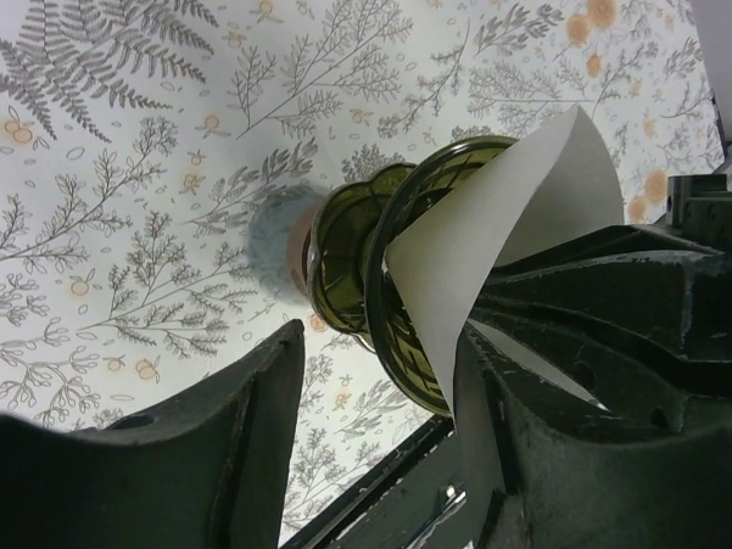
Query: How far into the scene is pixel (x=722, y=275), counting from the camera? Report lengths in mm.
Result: about 93 mm
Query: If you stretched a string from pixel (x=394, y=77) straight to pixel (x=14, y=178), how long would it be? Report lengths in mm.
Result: about 263 mm
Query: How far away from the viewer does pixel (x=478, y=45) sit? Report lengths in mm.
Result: about 401 mm
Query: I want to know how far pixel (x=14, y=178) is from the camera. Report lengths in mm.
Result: about 279 mm
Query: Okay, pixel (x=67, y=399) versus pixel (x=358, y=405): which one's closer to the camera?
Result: pixel (x=67, y=399)
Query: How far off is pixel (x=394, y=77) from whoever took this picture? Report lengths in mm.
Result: about 372 mm
